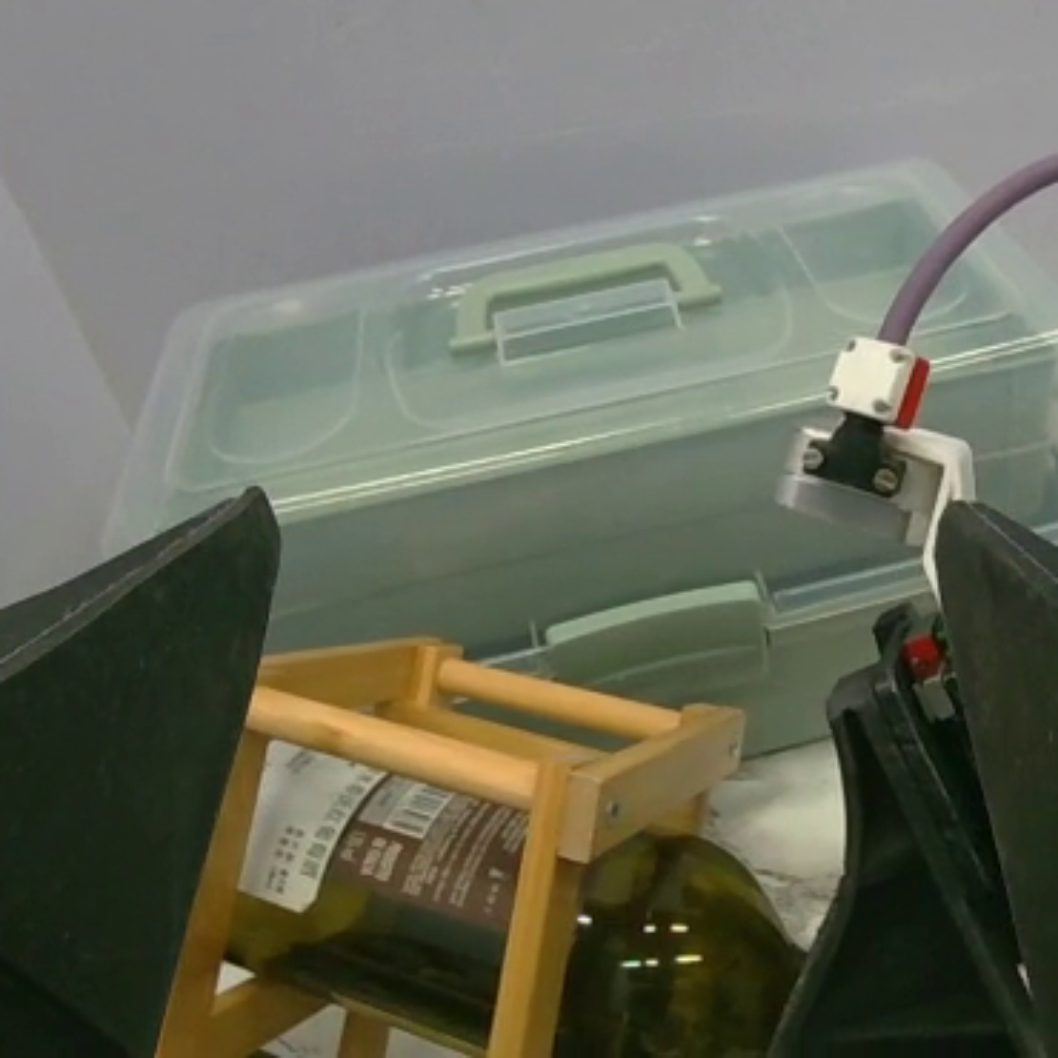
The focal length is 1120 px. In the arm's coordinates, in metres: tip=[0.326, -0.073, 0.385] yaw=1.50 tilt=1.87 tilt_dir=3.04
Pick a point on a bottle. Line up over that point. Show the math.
Bottle: pixel (376, 879)
Going straight down, the gripper lands: below the picture
Offset right in the picture ≈ -0.087 m
Offset up in the picture ≈ 0.061 m
Picture right, in the arm's axes = (cos(yaw), sin(yaw)) = (cos(1.50), sin(1.50)) = (0.071, 0.997)
Picture up, in the arm's axes = (-sin(yaw), cos(yaw)) = (-0.997, 0.071)
Move = offset right · picture right + offset up · picture up = -0.087 · (0.071, 0.997) + 0.061 · (-0.997, 0.071) = (-0.067, -0.082) m
Goal = tip + move = (0.326, -0.073) + (-0.067, -0.082) = (0.259, -0.155) m
Distance to move = √((-0.067)² + (-0.082)²) = 0.106 m
Lined up to begin with (within 0.02 m)? 0.106 ≥ 0.02, so no
